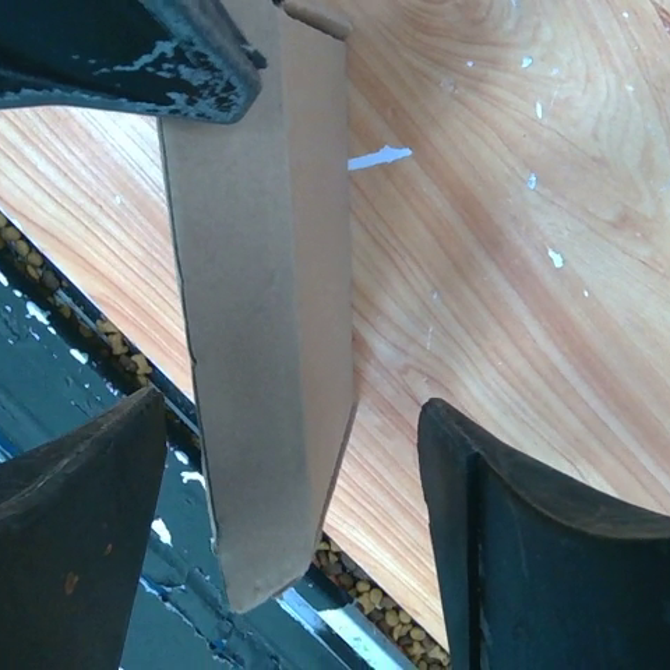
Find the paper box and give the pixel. (265, 320)
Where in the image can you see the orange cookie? not in view
